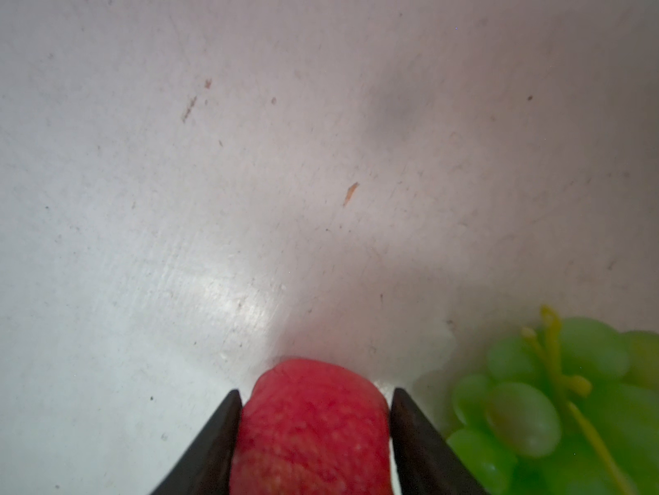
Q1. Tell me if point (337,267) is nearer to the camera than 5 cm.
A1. Nope

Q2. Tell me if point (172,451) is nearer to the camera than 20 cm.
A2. Yep

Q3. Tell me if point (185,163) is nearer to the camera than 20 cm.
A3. Yep

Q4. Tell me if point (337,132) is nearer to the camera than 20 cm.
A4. Yep

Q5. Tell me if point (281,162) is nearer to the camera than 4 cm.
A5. Nope

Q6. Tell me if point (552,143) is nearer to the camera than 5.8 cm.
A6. Nope

